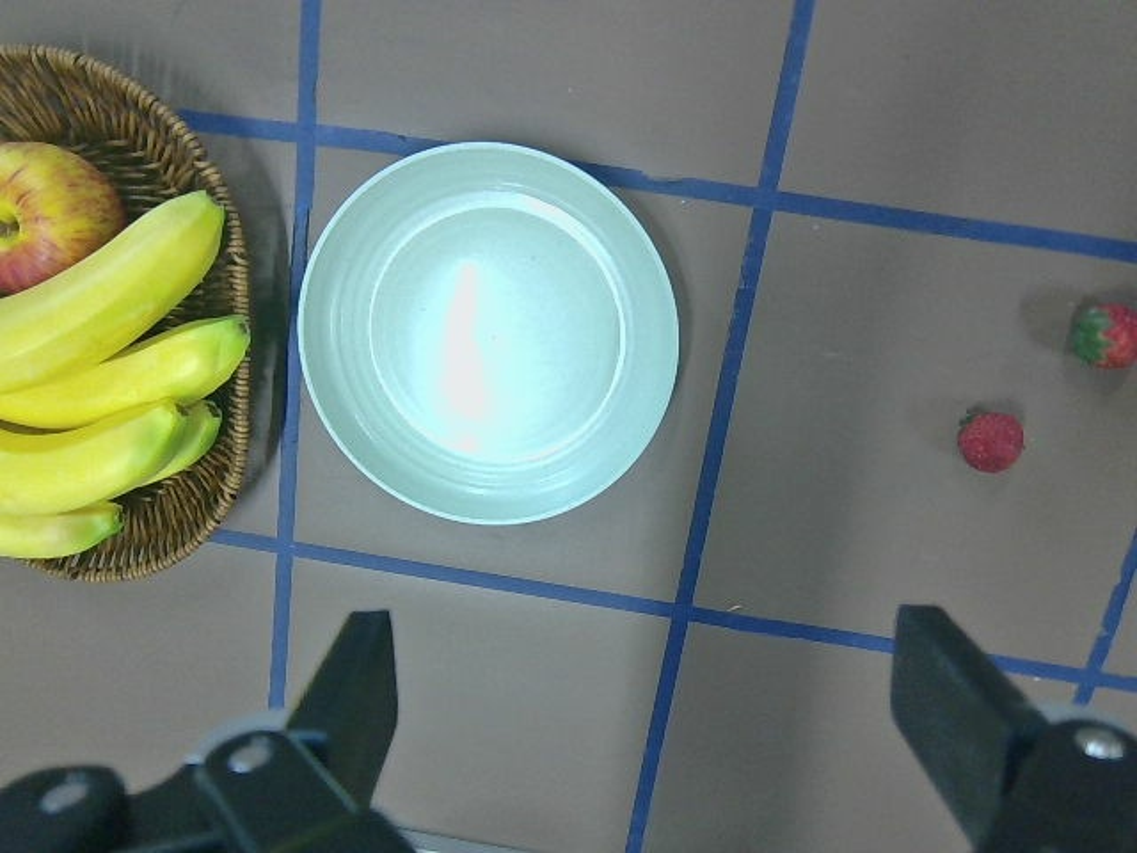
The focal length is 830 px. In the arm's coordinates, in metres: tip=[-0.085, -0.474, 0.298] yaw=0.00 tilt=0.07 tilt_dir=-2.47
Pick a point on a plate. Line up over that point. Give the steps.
Plate: at (491, 324)
Spot straight below the gripper: (646, 363)
Gap right in the image: about -0.083 m
Gap up in the image: about 0.020 m
Image right, in the arm's axes = (cos(yaw), sin(yaw)) = (cos(0.00), sin(0.00)) = (1.000, 0.000)
Image up, in the arm's axes = (-sin(yaw), cos(yaw)) = (0.000, 1.000)
Move = gap right * image right + gap up * image up = -0.083 * (1.000, 0.000) + 0.020 * (0.000, 1.000) = (-0.083, 0.020) m
Goal = tip + move = (-0.085, -0.474) + (-0.083, 0.020) = (-0.168, -0.454) m
Distance to move = sqrt((-0.083)^2 + 0.020^2) = 0.085 m
Lined up already (within 0.02 m)? 0.085 >= 0.02, so no
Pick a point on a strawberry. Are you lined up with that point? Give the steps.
Strawberry: at (988, 439)
Spot straight below the gripper: (646, 363)
Gap right in the image: about 0.173 m
Gap up in the image: about -0.040 m
Image right, in the arm's axes = (cos(yaw), sin(yaw)) = (cos(0.00), sin(0.00)) = (1.000, 0.000)
Image up, in the arm's axes = (-sin(yaw), cos(yaw)) = (0.000, 1.000)
Move = gap right * image right + gap up * image up = 0.173 * (1.000, 0.000) + (-0.040) * (0.000, 1.000) = (0.173, -0.040) m
Goal = tip + move = (-0.085, -0.474) + (0.173, -0.040) = (0.088, -0.514) m
Distance to move = sqrt(0.173^2 + (-0.040)^2) = 0.178 m
Lined up (within 0.02 m)? 0.178 >= 0.02, so no
